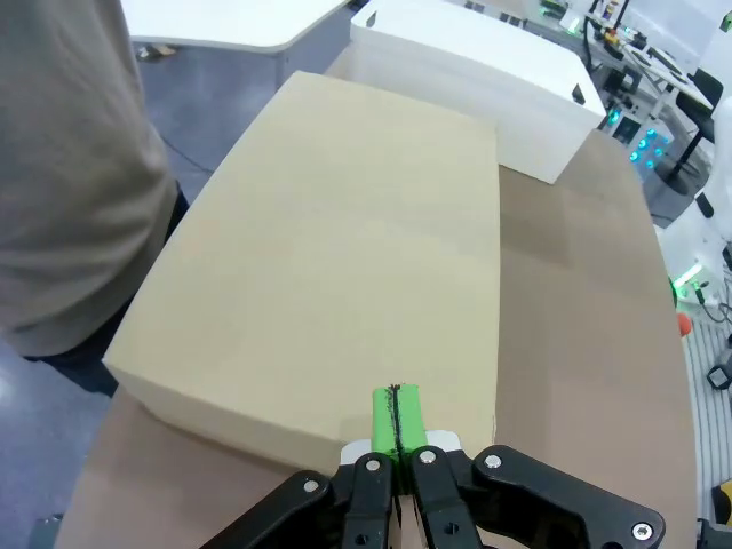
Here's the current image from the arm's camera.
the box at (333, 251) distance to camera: 0.27 m
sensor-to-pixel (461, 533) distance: 0.07 m
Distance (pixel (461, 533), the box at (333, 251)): 0.21 m
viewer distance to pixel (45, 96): 0.25 m
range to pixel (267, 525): 0.08 m
